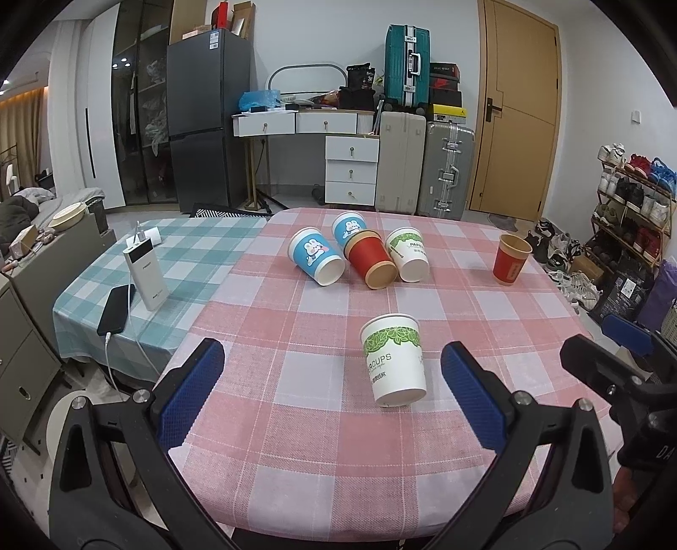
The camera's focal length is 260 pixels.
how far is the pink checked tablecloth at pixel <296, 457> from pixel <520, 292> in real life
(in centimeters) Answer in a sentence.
The straight-line distance between pixel <520, 292> and the pink checked tablecloth at pixel <296, 457> is 48.3 cm.
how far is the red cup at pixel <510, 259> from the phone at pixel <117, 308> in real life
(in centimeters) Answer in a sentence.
The straight-line distance between the phone at pixel <117, 308> and the red cup at pixel <510, 259> is 84.9 cm.
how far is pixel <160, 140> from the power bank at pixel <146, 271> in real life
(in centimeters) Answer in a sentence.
The straight-line distance between the power bank at pixel <146, 271> and pixel <160, 140> is 198.0 cm.
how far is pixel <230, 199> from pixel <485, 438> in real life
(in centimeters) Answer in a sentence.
The straight-line distance between pixel <485, 438> and pixel <230, 199> is 204.7 cm.
